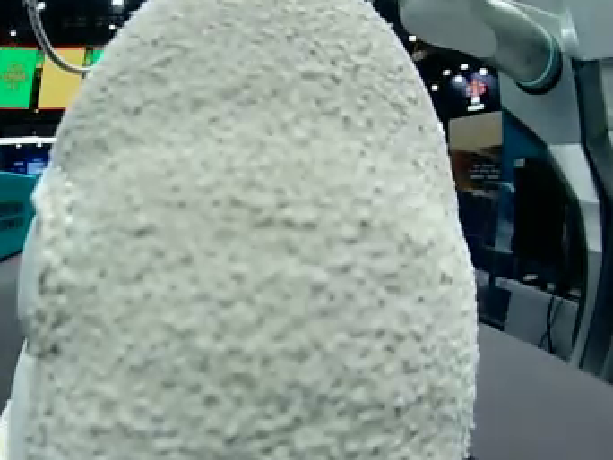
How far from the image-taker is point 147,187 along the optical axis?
5.1 cm

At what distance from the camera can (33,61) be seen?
3981 mm

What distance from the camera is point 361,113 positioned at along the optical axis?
6.4 centimetres

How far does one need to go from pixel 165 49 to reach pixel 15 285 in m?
0.407

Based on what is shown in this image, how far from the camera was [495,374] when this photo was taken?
0.257 meters

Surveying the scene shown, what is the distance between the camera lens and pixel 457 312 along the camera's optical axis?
5.9cm

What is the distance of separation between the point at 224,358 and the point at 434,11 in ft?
1.773

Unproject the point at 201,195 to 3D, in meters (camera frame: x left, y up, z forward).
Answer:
(0.014, 0.005, 0.052)

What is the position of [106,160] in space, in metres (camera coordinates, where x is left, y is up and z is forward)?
(0.030, 0.012, 0.052)

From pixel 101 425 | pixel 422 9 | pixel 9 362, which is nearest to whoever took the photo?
pixel 101 425

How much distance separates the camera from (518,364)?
28.6 cm

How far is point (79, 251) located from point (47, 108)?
562.2 centimetres

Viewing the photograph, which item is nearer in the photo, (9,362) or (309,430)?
(309,430)

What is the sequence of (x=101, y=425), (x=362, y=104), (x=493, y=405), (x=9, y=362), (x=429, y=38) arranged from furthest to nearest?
(x=429, y=38) > (x=493, y=405) > (x=9, y=362) > (x=362, y=104) > (x=101, y=425)

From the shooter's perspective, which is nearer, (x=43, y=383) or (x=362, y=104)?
(x=43, y=383)

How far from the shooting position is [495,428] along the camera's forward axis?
6.89 inches

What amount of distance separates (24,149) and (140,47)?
17.671 feet

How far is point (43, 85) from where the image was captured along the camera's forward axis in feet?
13.403

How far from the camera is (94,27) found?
426.9 centimetres

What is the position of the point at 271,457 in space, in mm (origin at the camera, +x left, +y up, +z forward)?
(3, -29, 43)

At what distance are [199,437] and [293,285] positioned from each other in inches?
0.93

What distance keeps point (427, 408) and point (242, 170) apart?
0.045 meters

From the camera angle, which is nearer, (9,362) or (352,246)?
(352,246)
